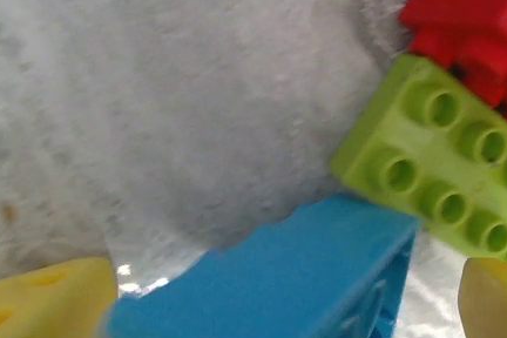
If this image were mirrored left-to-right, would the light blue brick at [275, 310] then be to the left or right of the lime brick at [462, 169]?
Right
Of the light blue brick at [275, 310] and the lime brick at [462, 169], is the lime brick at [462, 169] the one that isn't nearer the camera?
Yes
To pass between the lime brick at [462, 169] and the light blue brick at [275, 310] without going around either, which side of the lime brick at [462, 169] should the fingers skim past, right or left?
Left
